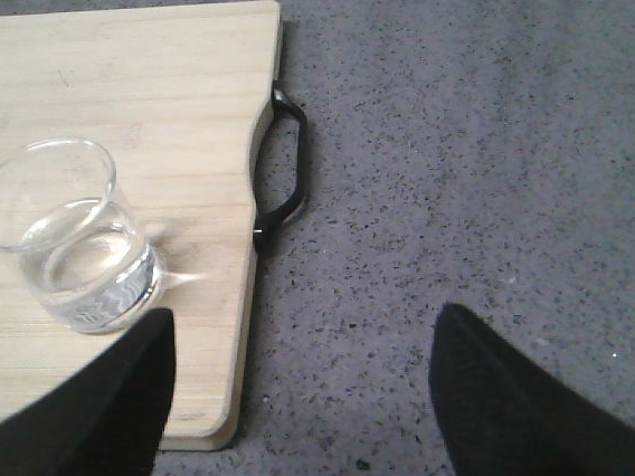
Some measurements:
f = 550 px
[INFO] the black handle located at 268,221 along-axis offset from fingertips: 13.1 centimetres
[INFO] the black handle located at 268,221 horizontal side vs hand: left
